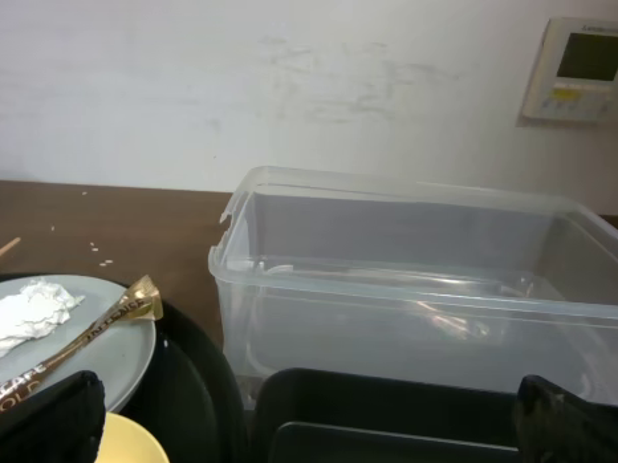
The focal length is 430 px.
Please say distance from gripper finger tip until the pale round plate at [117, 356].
27.2 centimeters

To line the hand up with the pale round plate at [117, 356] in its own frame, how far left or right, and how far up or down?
left: 14.3 centimeters, then down: 14.3 centimeters

